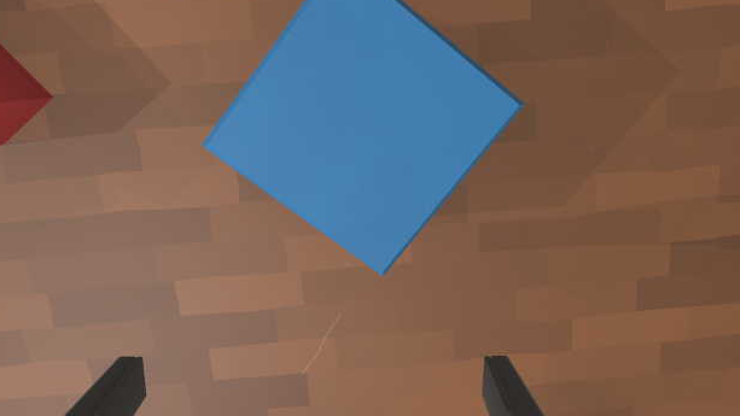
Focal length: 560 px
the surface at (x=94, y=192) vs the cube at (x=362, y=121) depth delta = 6 cm.
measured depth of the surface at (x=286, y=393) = 22 cm.
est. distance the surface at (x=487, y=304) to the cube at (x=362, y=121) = 11 cm.
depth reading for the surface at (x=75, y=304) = 21 cm.
